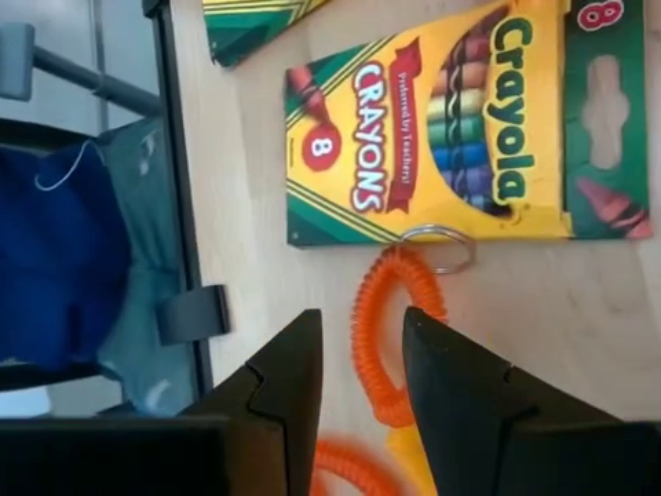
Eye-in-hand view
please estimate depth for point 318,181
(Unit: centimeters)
16.4
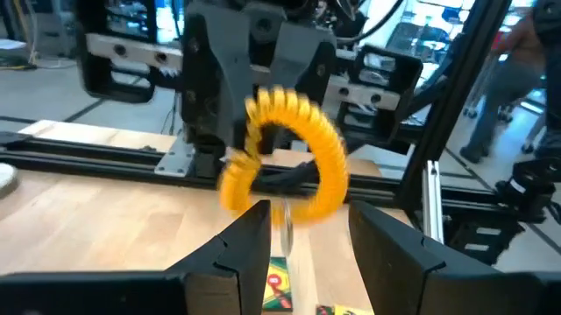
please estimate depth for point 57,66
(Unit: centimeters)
346.0
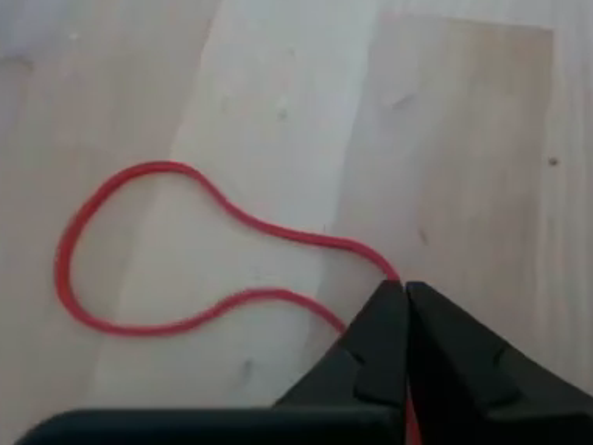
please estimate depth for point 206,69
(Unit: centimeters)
14.3
